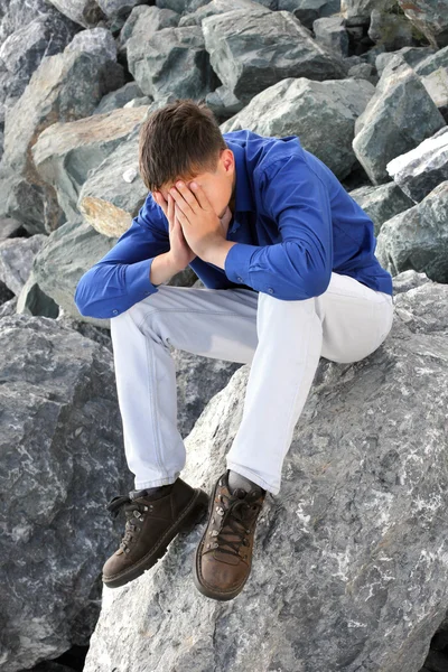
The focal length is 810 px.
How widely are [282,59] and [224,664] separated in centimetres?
783

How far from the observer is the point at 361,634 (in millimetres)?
3178

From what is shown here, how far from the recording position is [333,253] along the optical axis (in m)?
3.51

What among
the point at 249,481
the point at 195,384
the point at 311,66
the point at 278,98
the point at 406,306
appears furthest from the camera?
the point at 311,66

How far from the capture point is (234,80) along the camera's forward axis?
31.8ft

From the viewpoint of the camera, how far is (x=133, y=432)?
131 inches

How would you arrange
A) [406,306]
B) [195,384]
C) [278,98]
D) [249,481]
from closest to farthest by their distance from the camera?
[249,481] < [406,306] < [195,384] < [278,98]

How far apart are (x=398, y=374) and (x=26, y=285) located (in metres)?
7.68

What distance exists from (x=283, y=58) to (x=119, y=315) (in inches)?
273

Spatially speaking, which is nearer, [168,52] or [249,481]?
[249,481]

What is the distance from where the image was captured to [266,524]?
328cm

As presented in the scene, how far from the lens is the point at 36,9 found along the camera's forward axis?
49.7 ft

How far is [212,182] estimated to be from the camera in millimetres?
3186

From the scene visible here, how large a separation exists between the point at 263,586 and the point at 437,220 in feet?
11.1

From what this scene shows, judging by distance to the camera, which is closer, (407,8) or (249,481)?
(249,481)

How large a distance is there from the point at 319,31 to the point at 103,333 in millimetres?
5129

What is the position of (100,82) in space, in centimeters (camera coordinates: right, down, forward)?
(-193, -395, 1263)

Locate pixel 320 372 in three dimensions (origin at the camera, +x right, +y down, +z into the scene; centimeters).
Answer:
(45, 17, 373)

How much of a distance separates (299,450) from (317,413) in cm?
20

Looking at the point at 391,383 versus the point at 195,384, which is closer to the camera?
the point at 391,383

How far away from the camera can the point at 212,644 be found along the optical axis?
316 cm

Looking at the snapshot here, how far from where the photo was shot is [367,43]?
420 inches

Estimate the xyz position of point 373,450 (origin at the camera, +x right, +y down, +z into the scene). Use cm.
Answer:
(61, 47, 333)
